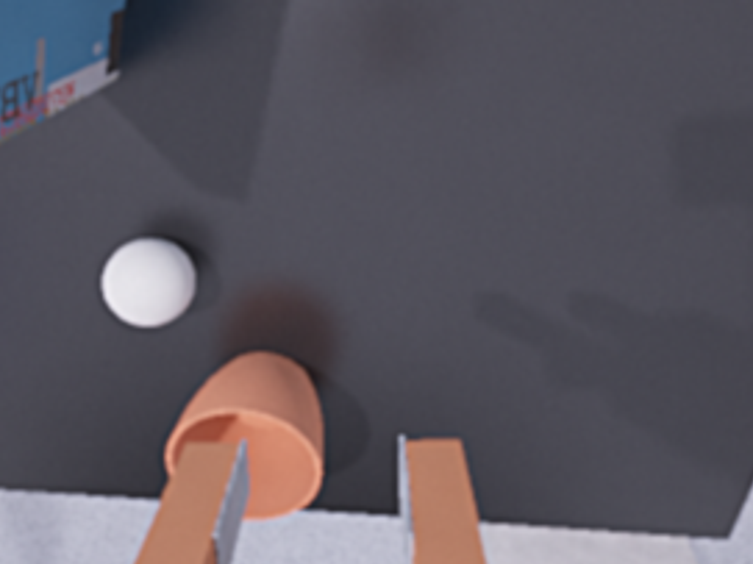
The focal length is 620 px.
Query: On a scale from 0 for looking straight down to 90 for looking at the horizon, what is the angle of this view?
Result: 31°
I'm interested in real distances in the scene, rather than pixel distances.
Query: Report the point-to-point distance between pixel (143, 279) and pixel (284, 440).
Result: 0.14 m
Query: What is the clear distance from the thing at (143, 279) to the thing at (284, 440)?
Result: 0.04 m
